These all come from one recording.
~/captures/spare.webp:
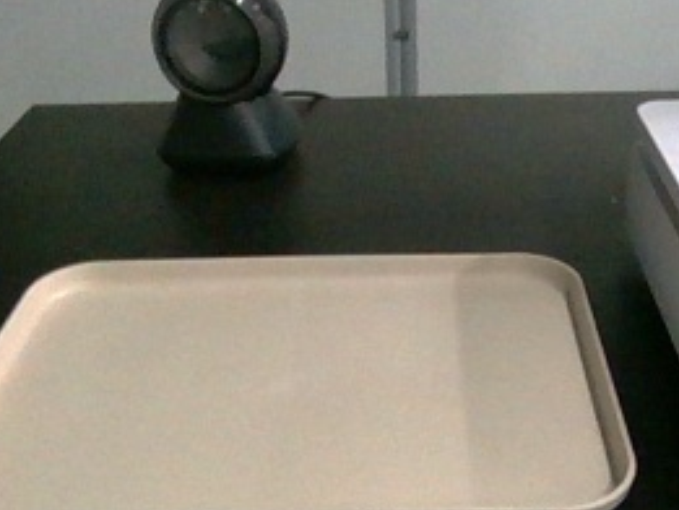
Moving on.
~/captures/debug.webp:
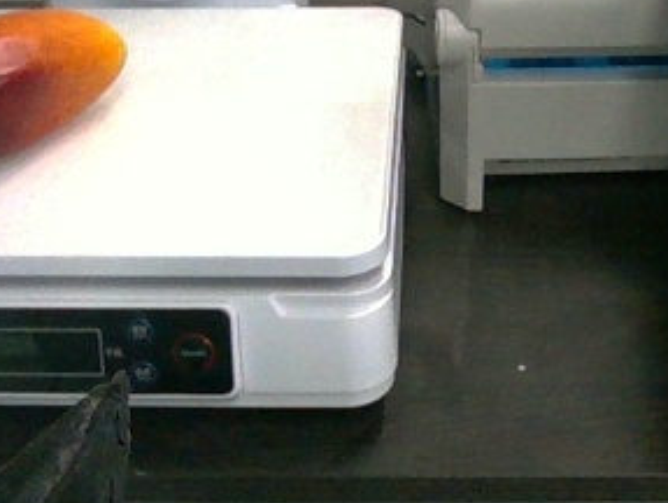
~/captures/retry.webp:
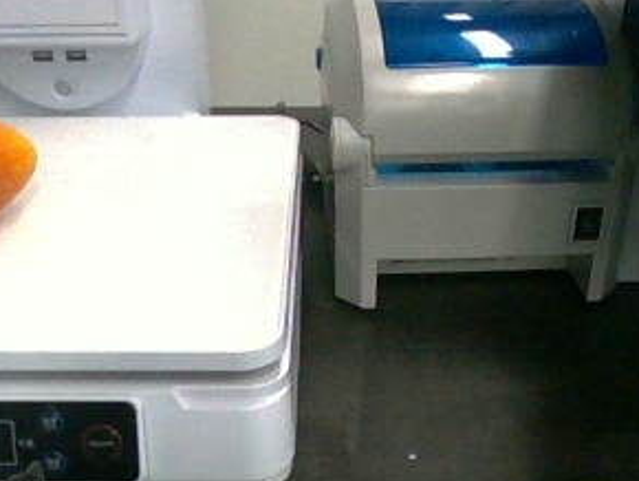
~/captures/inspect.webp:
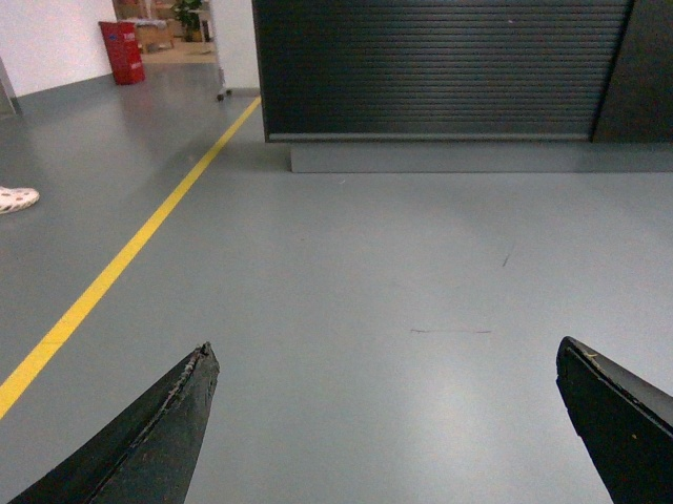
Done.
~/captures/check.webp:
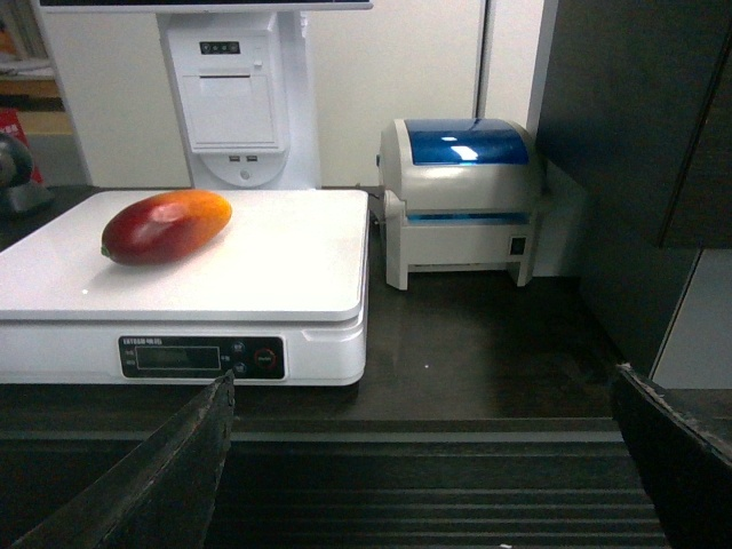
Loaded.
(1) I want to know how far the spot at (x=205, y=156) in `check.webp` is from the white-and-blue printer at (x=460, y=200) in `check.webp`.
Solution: 14.4 in
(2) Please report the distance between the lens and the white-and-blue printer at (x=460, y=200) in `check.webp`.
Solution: 19.3 in
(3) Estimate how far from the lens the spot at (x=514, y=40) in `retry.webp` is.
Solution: 19.6 in
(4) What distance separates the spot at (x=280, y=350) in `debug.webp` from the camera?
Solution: 14.9 in
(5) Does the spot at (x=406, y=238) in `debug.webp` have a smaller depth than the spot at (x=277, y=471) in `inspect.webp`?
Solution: Yes
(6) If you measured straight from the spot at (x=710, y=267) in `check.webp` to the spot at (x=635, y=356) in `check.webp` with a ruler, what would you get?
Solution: 5.2 in
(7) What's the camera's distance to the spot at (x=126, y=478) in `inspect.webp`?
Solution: 2.7 in
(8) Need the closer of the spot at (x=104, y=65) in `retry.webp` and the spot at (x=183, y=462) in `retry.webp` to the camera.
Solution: The spot at (x=183, y=462) in `retry.webp`
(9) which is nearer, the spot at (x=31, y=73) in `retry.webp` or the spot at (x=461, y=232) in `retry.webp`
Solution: The spot at (x=461, y=232) in `retry.webp`
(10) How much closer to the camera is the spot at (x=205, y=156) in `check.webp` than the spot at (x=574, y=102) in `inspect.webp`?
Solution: 39.0 in
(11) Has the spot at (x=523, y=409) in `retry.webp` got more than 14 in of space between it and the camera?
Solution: Yes
